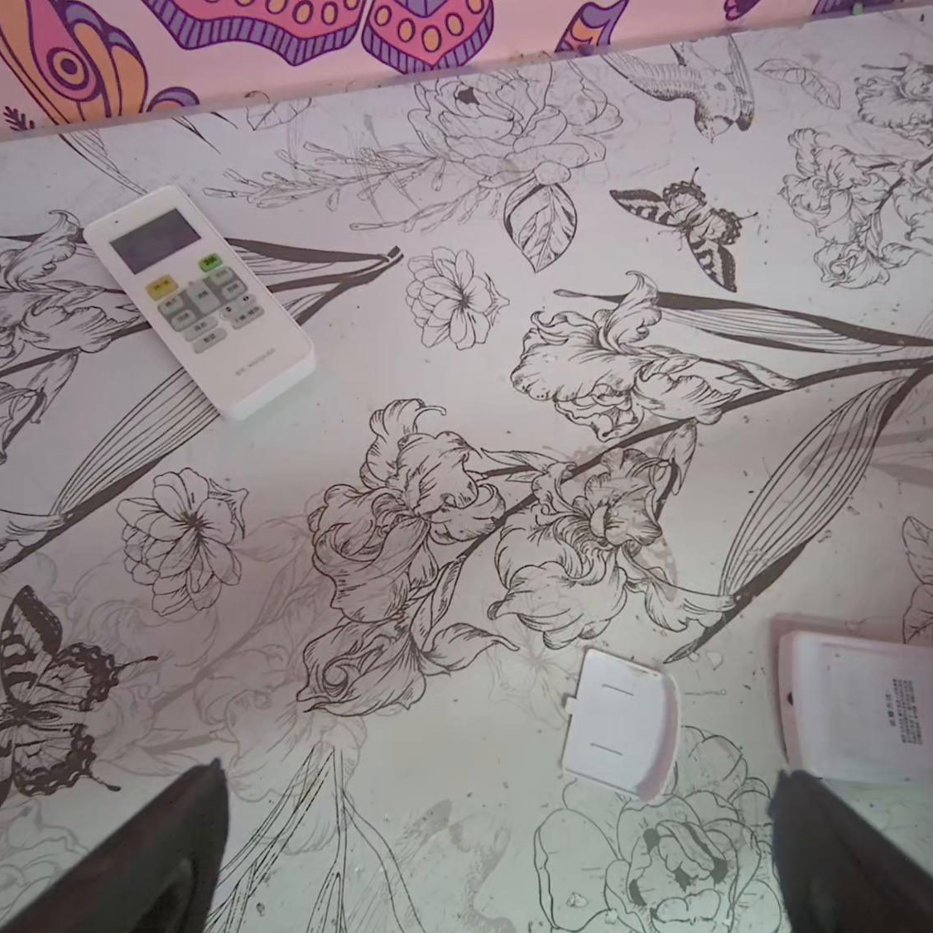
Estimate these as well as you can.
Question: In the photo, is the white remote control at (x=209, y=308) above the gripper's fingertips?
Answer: Yes.

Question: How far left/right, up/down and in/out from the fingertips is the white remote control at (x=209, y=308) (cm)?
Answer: 13.6 centimeters to the left, then 3.7 centimeters up, then 22.1 centimeters forward.

